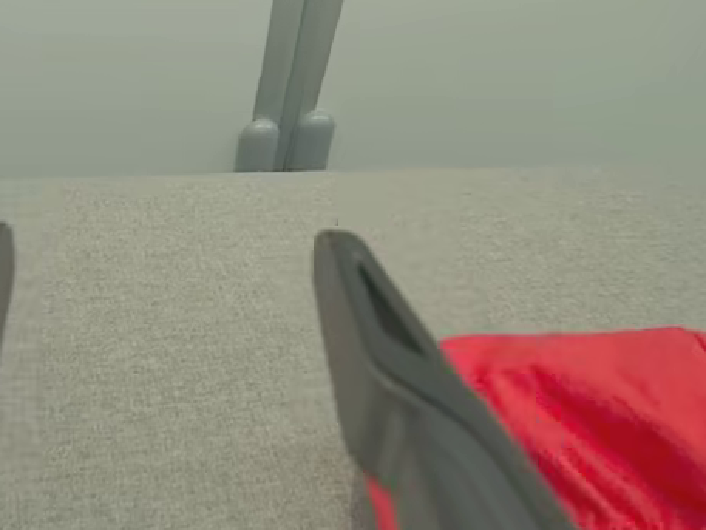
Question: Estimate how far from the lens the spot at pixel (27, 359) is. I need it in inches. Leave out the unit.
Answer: 10.5

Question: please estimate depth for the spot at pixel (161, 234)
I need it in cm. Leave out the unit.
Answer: 35.3

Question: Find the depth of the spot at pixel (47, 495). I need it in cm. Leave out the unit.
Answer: 22.9

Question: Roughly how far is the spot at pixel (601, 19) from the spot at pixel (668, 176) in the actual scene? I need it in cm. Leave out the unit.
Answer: 34.3

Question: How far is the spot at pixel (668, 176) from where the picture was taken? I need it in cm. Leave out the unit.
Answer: 53.0

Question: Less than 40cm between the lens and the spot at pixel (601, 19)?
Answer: no

